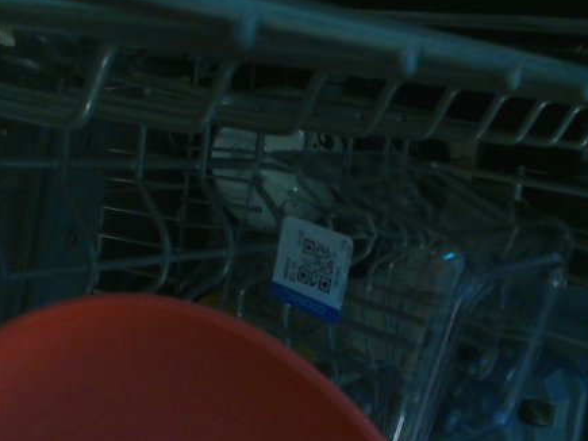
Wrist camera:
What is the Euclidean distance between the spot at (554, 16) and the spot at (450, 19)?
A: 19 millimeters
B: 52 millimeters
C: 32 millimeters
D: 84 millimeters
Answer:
B: 52 millimeters
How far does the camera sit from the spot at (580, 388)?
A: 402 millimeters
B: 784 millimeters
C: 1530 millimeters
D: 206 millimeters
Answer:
A: 402 millimeters
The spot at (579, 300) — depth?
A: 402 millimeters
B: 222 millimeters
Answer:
A: 402 millimeters
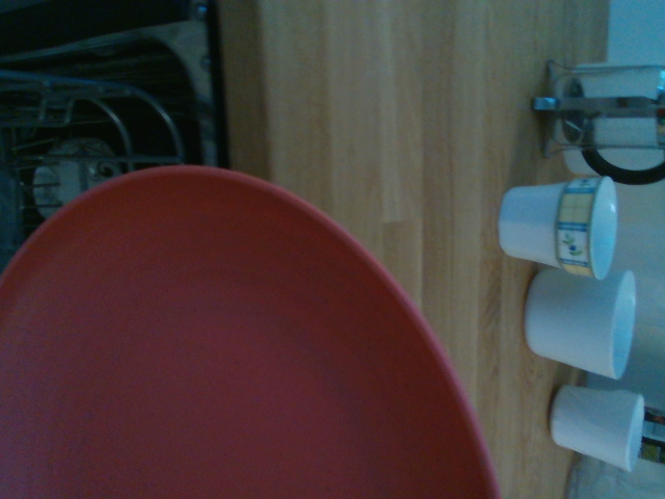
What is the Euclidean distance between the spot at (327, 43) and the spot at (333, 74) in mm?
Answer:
15 millimeters
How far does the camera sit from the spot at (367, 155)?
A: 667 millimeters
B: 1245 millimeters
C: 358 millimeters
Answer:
C: 358 millimeters
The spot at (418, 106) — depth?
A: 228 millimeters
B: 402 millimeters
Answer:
B: 402 millimeters
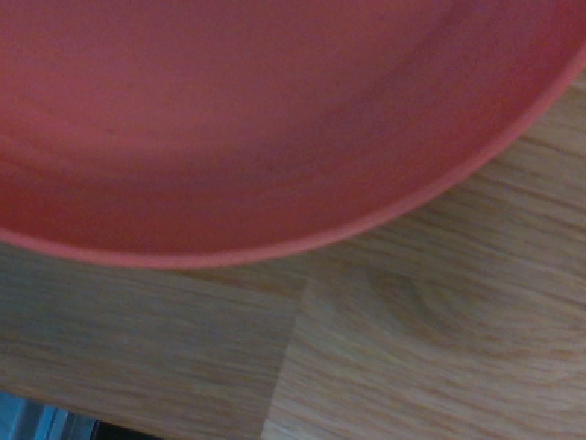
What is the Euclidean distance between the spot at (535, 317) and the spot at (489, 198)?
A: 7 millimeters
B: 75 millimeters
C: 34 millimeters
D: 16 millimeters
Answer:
C: 34 millimeters
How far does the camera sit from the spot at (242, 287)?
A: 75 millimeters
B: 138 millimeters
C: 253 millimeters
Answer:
C: 253 millimeters
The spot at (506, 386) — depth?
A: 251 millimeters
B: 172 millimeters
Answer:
A: 251 millimeters
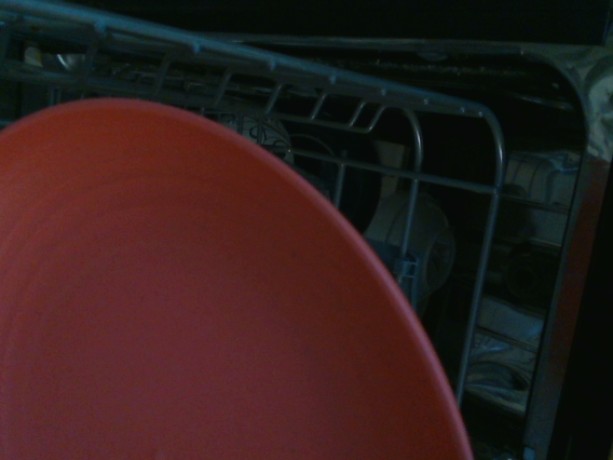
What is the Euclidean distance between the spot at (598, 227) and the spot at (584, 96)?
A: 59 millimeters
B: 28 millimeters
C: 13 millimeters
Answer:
A: 59 millimeters
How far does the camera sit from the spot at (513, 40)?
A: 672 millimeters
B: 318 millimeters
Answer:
B: 318 millimeters
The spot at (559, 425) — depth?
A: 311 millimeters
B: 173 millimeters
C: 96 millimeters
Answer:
A: 311 millimeters
